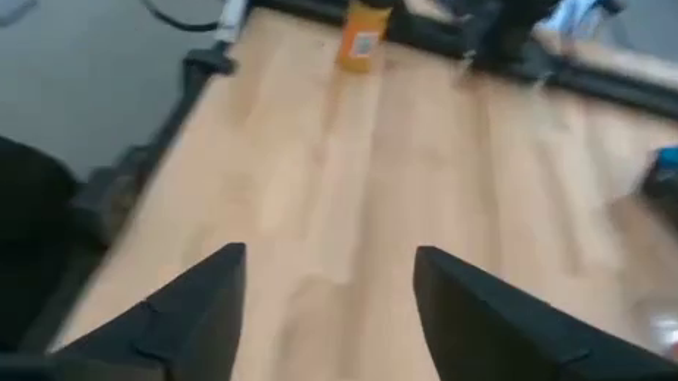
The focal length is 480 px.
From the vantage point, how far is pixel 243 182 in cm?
45.2

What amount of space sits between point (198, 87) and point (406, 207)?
0.266 metres

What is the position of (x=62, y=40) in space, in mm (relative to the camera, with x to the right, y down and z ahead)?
(-1069, -580, 1724)

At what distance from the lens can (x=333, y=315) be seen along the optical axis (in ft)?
1.262

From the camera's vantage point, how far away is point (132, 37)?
5.999 feet

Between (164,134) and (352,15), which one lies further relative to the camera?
(352,15)

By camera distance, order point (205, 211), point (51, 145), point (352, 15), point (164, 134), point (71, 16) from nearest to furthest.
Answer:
point (205, 211) → point (164, 134) → point (352, 15) → point (51, 145) → point (71, 16)

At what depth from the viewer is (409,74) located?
25.29 inches

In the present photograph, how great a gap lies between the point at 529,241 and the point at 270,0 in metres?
0.464

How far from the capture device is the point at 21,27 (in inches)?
67.74

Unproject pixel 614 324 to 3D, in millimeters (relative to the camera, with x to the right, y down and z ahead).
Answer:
(245, 120, 450)

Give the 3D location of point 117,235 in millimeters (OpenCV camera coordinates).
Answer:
(-181, 37, 374)

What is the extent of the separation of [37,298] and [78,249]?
1.95 inches

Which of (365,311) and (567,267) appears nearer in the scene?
(365,311)

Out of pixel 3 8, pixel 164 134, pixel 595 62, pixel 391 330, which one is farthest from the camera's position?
pixel 595 62

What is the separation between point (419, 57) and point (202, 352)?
0.654 m

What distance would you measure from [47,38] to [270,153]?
169.5 cm

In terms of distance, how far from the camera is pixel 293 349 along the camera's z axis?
35.8 centimetres

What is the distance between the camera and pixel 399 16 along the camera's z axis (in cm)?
66.0

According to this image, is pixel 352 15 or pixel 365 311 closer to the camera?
pixel 365 311

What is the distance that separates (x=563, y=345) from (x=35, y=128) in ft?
5.539

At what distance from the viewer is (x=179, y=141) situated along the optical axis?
0.466m

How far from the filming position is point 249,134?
497 millimetres
